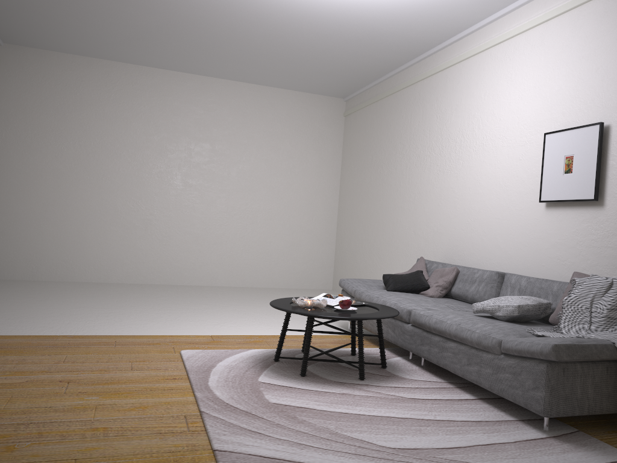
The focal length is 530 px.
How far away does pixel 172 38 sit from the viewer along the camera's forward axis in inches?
259

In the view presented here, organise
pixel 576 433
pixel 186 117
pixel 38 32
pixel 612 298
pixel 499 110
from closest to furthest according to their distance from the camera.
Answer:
pixel 576 433, pixel 612 298, pixel 499 110, pixel 38 32, pixel 186 117

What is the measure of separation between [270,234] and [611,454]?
21.4ft

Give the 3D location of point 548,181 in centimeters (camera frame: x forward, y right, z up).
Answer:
(434, 178, 41)

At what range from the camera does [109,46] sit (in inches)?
278

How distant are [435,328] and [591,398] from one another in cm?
112

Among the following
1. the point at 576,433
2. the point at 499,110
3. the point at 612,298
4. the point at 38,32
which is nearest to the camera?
the point at 576,433

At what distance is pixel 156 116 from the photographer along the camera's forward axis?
7.95 metres

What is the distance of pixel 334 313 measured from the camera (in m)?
3.56

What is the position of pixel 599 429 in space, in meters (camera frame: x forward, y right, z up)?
(2.95, 1.49, -1.09)

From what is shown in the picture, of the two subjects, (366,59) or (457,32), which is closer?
(457,32)

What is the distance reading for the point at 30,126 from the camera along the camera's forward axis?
24.2ft

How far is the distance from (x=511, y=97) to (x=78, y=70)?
5959 millimetres

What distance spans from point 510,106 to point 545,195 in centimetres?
105

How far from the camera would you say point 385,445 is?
97.8 inches

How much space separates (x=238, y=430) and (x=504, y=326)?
1807 millimetres

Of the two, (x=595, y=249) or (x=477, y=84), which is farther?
(x=477, y=84)

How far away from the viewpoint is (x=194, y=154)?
8160mm

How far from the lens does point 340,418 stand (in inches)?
111

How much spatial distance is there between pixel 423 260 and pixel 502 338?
93.0 inches

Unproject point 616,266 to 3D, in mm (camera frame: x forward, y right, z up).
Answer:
(3752, 2016, -244)

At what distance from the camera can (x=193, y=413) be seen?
275 cm

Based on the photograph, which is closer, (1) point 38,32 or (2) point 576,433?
(2) point 576,433
